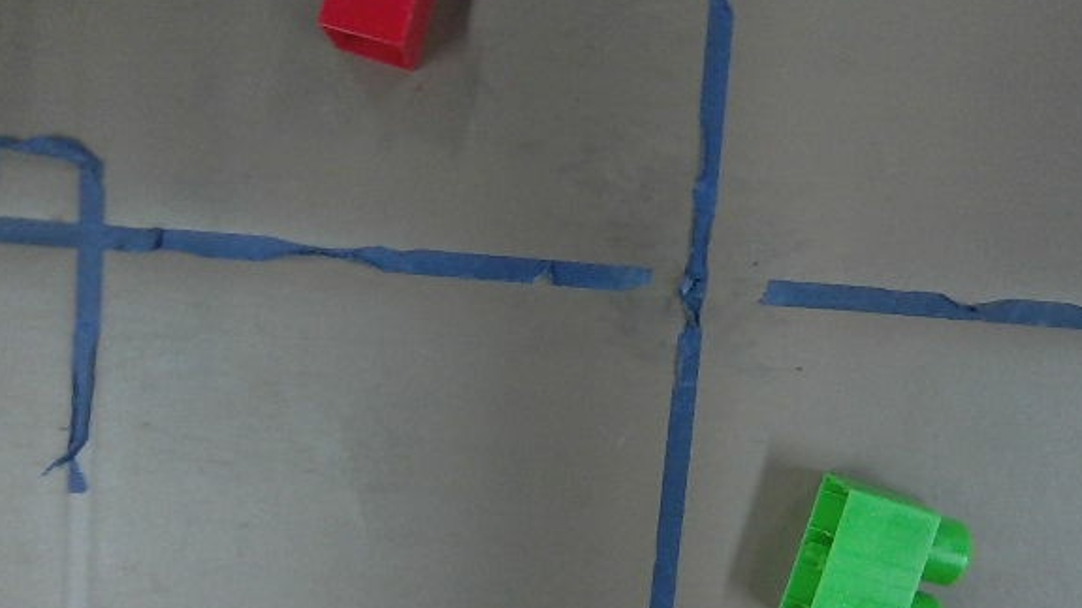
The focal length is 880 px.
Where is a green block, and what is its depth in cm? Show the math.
Location: (855, 601)
Opposite edges: (800, 551), (931, 597)
Size in pixels = sqrt((931 - 800)^2 + (597 - 551)^2) = 139 px
True size ≈ 5.4 cm
Distance from the camera = focal length * true size / size in pixels = 880 * 5.4 / 139 = 34.2 cm
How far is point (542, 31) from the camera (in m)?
0.338
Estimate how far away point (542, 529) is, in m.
0.361
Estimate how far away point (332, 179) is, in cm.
34.3
